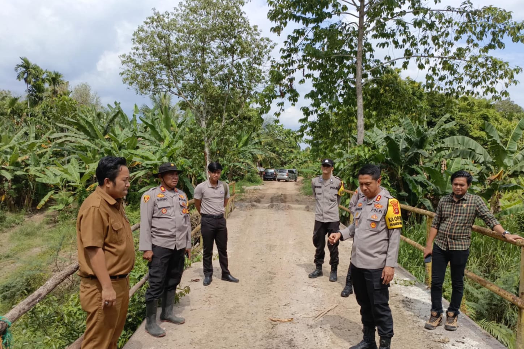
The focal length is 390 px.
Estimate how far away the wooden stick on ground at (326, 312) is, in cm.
464.8
